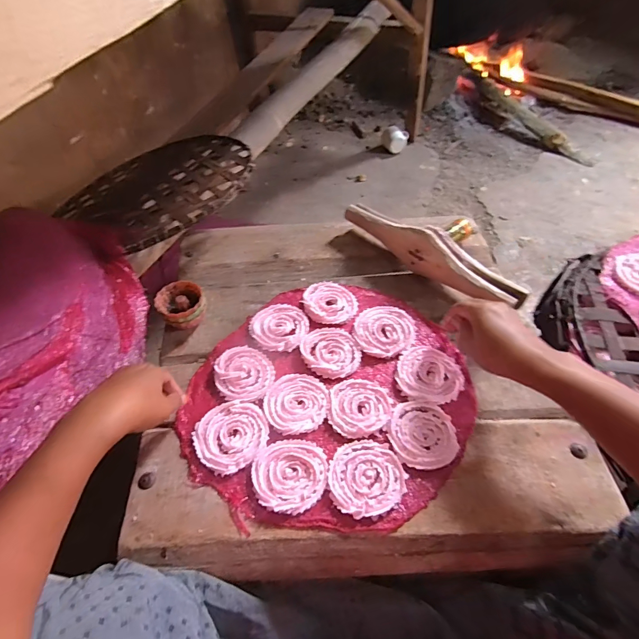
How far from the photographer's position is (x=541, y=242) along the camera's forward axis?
107.4 cm

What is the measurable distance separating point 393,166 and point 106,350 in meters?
1.189

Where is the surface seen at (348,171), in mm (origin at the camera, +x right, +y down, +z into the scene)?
(102, -517, 1328)

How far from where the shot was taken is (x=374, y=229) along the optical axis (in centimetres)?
59.2

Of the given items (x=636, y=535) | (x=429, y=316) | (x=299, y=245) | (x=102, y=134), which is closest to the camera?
(x=636, y=535)

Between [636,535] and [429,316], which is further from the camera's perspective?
[429,316]

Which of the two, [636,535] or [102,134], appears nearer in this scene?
[636,535]

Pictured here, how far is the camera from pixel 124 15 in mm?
270

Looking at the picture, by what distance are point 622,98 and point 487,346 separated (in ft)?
5.482

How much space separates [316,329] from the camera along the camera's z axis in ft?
1.671

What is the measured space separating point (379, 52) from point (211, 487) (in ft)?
6.131

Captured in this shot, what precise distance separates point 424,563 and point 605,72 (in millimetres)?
2004

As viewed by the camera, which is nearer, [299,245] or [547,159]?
[299,245]

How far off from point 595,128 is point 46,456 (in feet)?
6.132

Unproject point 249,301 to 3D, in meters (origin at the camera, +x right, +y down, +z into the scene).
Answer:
(-0.104, -0.026, 0.557)

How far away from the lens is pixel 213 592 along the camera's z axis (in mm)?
351

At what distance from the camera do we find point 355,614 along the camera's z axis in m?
0.414

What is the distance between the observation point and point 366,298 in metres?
0.551

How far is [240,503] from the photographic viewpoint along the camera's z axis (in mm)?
379

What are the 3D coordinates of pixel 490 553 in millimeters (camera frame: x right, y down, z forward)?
(169, 232, 365)

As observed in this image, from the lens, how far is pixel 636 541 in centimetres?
33.6

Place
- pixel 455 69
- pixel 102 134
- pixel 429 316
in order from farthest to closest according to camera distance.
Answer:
1. pixel 455 69
2. pixel 102 134
3. pixel 429 316

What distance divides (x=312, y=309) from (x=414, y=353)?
15.0 cm
